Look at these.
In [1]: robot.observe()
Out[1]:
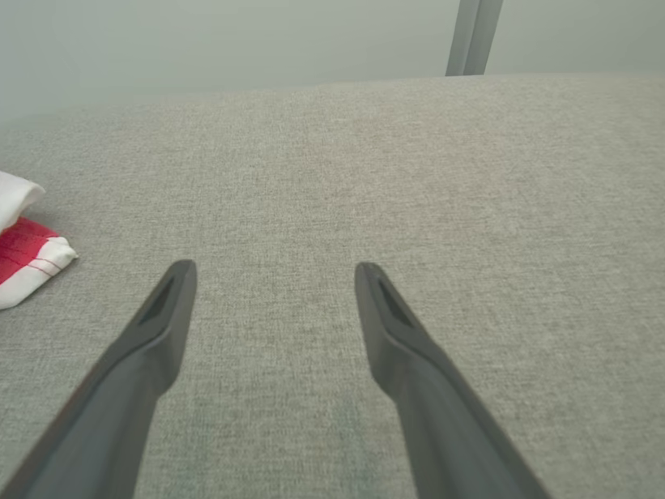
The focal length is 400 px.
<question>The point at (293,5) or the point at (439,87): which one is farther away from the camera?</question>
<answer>point at (293,5)</answer>
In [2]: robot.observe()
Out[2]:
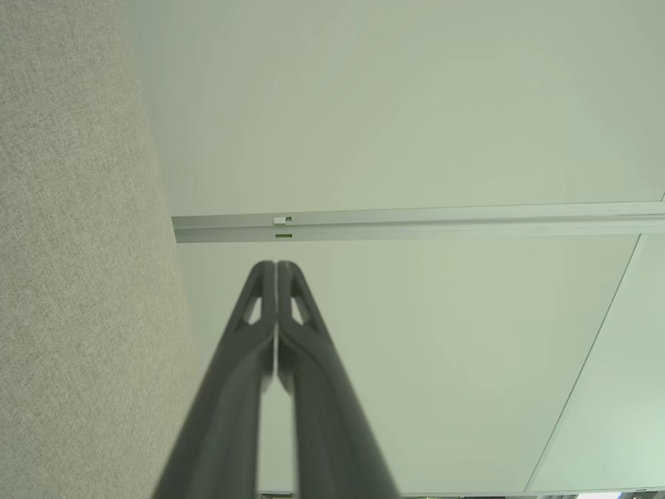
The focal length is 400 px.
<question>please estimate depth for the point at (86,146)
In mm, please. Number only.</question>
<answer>243</answer>
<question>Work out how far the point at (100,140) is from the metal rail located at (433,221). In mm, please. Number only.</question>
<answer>640</answer>
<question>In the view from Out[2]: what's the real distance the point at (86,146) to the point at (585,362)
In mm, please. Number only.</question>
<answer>1080</answer>
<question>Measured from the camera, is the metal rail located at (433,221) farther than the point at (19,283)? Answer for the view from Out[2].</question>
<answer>yes</answer>
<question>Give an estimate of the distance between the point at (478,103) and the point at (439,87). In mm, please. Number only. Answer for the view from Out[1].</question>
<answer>45</answer>
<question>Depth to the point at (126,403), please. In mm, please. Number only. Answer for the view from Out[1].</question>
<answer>62</answer>
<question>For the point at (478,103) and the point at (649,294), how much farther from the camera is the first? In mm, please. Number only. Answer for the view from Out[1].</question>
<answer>137</answer>
